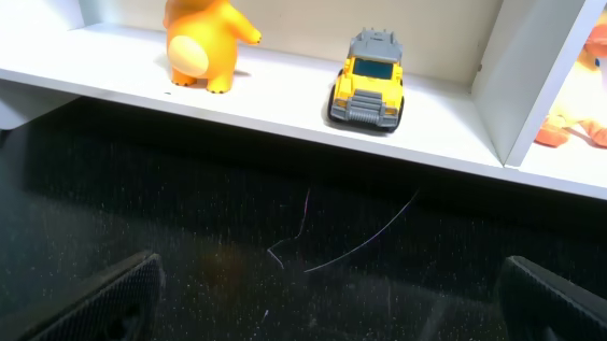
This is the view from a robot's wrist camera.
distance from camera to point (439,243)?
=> 33.6 cm.
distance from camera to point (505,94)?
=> 31.4 cm.
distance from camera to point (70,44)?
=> 41.7 cm.
